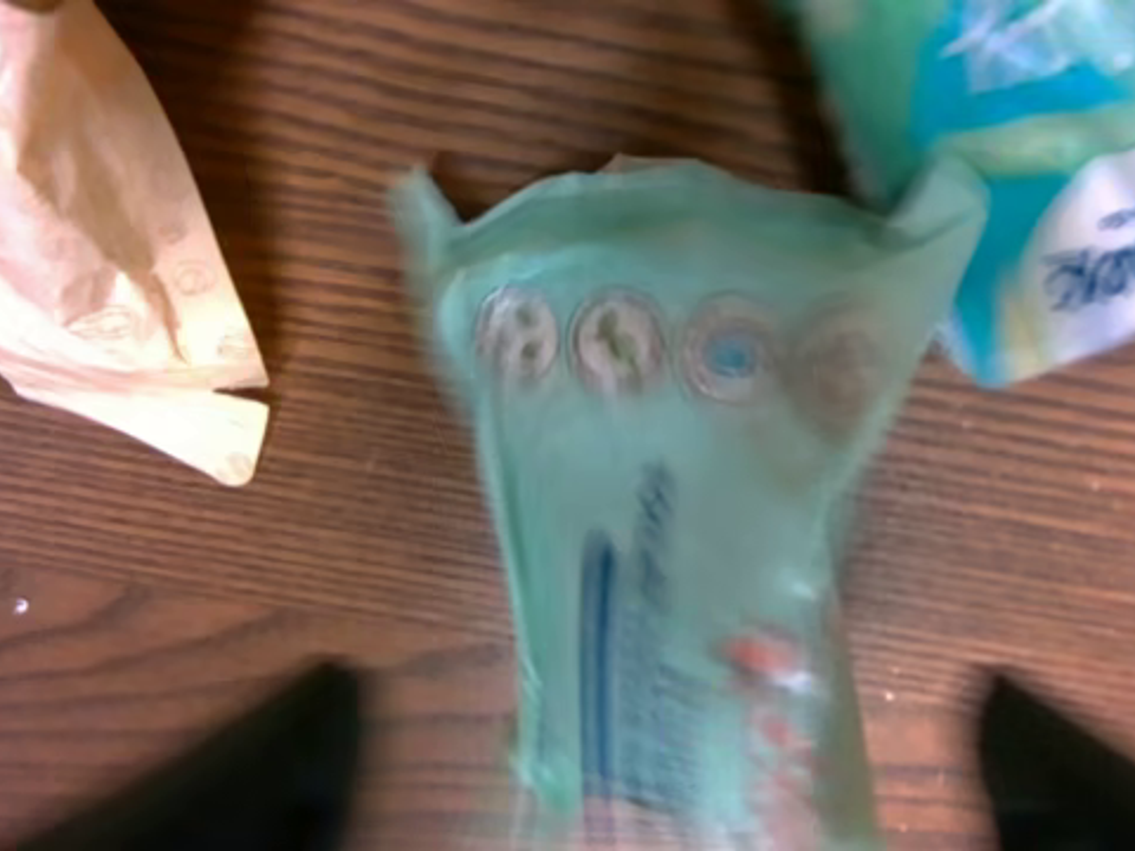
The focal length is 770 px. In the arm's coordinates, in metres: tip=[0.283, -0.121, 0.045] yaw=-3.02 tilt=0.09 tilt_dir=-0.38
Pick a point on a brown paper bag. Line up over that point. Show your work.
Brown paper bag: at (88, 294)
Spot straight below the gripper: (669, 589)
Offset right in the image ≈ -0.074 m
Offset up in the image ≈ 0.045 m
Image right, in the arm's axes = (cos(yaw), sin(yaw)) = (cos(-3.02), sin(-3.02)) = (-0.993, -0.121)
Image up, in the arm's axes = (-sin(yaw), cos(yaw)) = (0.121, -0.993)
Move = offset right × image right + offset up × image up = -0.074 × (-0.993, -0.121) + 0.045 × (0.121, -0.993) = (0.079, -0.036) m
Target = tip + move = (0.283, -0.121) + (0.079, -0.036) = (0.362, -0.157) m
Distance to move = √(0.079² + (-0.036)²) = 0.087 m
Lined up to begin with (within 0.02 m)? 0.087 ≥ 0.02, so no
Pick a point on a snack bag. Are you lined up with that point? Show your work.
Snack bag: at (684, 315)
Spot straight below the gripper: (669, 589)
Offset right in the image ≈ 0.001 m
Offset up in the image ≈ 0.041 m
Image right, in the arm's axes = (cos(yaw), sin(yaw)) = (cos(-3.02), sin(-3.02)) = (-0.993, -0.121)
Image up, in the arm's axes = (-sin(yaw), cos(yaw)) = (0.121, -0.993)
Move = offset right × image right + offset up × image up = 0.001 × (-0.993, -0.121) + 0.041 × (0.121, -0.993) = (0.004, -0.041) m
Target = tip + move = (0.283, -0.121) + (0.004, -0.041) = (0.287, -0.162) m
Distance to move = √(0.004² + (-0.041)²) = 0.041 m
Lined up (within 0.02 m)? 0.041 ≥ 0.02, so no
